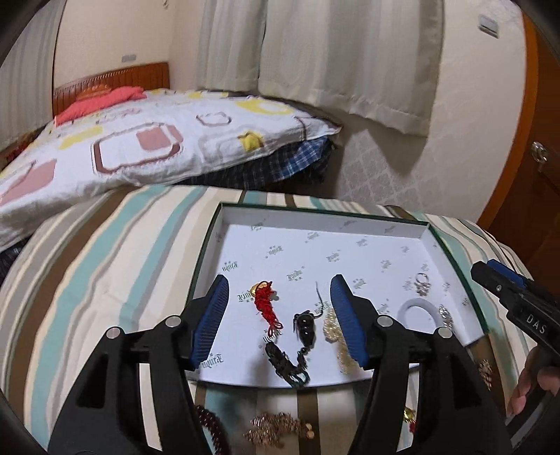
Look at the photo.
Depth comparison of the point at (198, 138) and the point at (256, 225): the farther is the point at (198, 138).
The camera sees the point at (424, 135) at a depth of 24.4 inches.
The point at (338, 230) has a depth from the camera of 11.7 inches.
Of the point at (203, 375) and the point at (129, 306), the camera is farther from the point at (129, 306).
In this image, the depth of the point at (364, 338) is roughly 2.7 inches.
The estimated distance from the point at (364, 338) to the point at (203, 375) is 5.6 inches.
